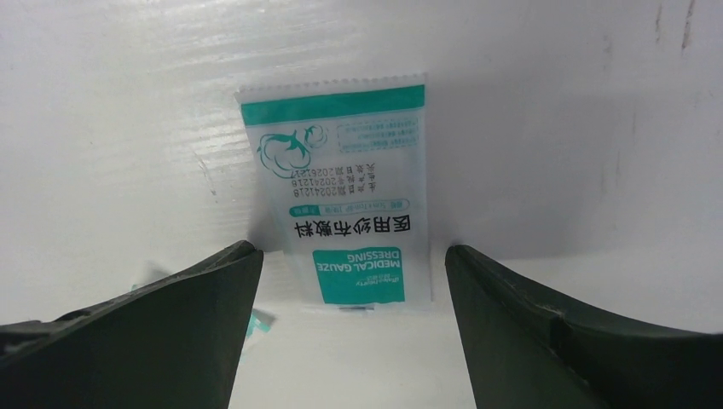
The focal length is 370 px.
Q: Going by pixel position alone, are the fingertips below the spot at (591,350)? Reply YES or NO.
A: NO
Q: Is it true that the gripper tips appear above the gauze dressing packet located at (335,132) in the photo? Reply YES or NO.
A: NO
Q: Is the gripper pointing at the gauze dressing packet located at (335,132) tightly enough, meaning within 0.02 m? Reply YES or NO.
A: NO
